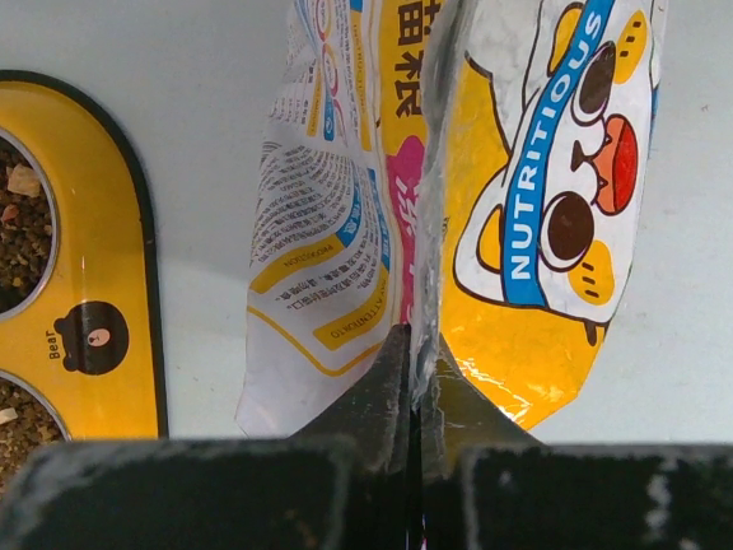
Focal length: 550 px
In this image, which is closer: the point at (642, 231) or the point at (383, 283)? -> the point at (383, 283)
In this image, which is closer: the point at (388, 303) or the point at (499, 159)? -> the point at (499, 159)
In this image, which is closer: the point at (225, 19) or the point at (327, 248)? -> the point at (327, 248)
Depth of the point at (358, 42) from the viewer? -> 16.6 centimeters
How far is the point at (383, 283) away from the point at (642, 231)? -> 22.6 centimeters
